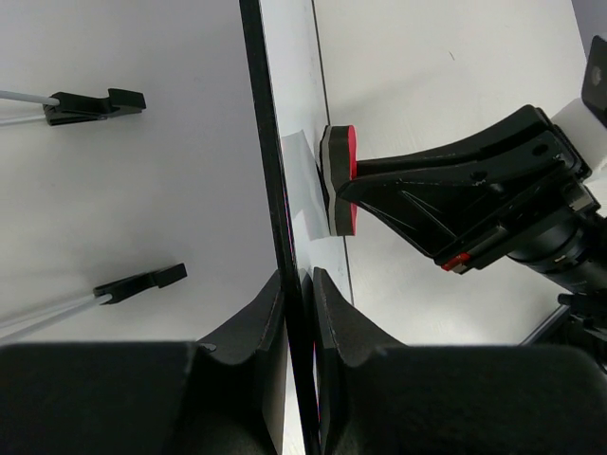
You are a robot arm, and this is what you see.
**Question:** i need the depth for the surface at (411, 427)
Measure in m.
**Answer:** Roughly 0.030 metres from the viewpoint.

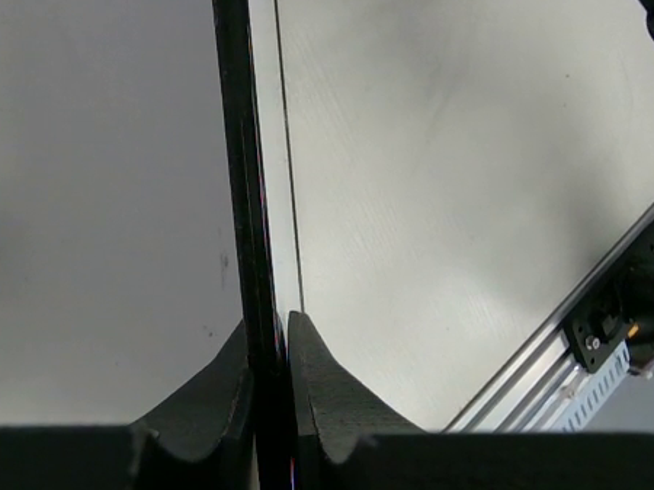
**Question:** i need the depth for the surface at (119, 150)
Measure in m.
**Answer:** Roughly 0.327 metres from the viewpoint.

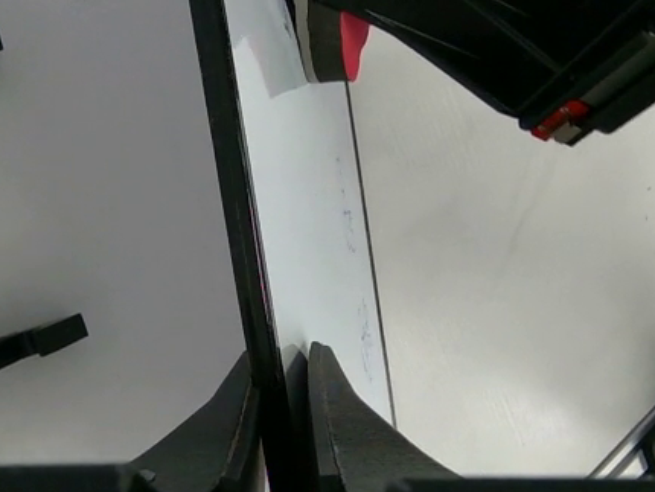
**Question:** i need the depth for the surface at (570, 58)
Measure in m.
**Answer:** Roughly 0.195 metres from the viewpoint.

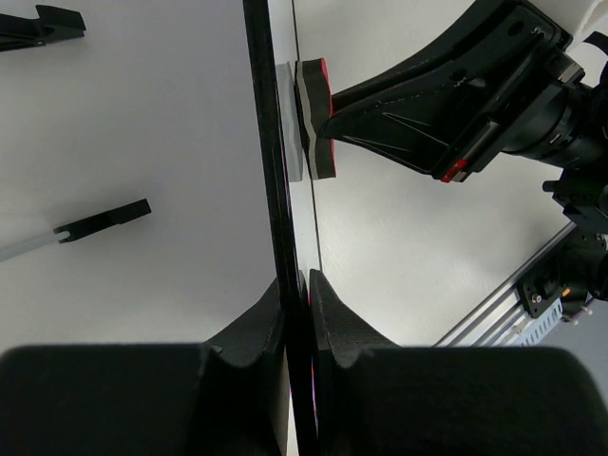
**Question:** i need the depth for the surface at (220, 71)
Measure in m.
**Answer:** Roughly 0.338 metres from the viewpoint.

